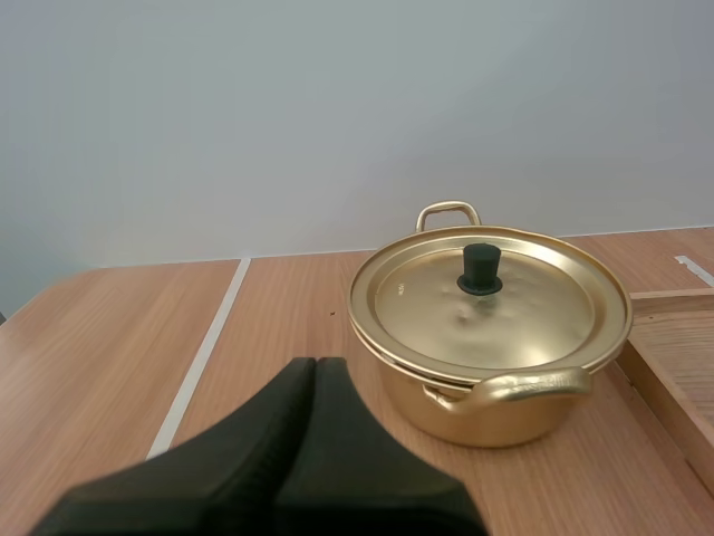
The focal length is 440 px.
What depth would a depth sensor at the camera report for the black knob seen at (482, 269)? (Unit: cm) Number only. 25.8
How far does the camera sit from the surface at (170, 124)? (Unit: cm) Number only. 41.2
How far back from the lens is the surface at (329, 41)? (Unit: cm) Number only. 37.6
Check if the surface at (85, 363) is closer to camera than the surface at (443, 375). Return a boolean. False
